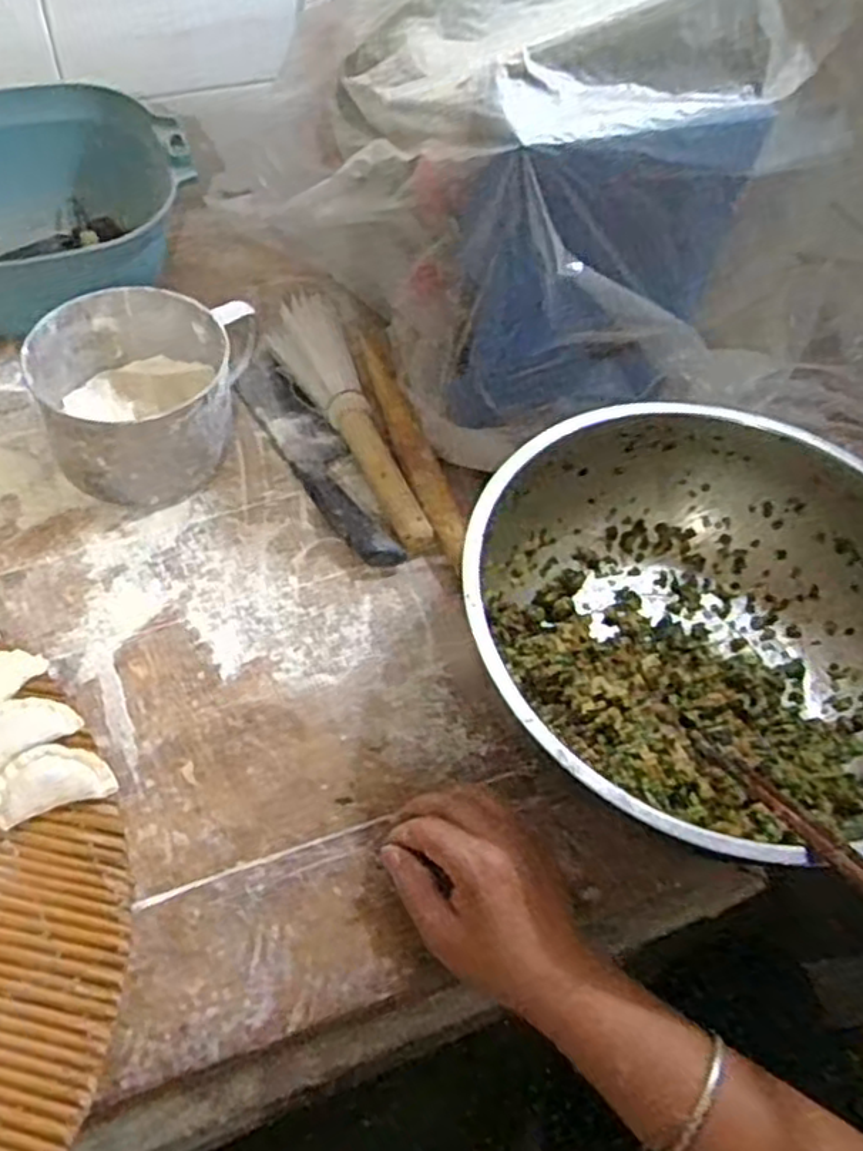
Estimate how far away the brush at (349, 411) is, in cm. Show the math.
Edges: (285, 300), (435, 551)
True size across the line of sight ~ 23.1 cm
Apparent size = sqrt((435 - 285)**2 + (551 - 300)**2) = 292 px
Focal length ~ 880 px
Depth = focal length * true size / apparent size = 880 * 23.1 / 292 = 69.6 cm
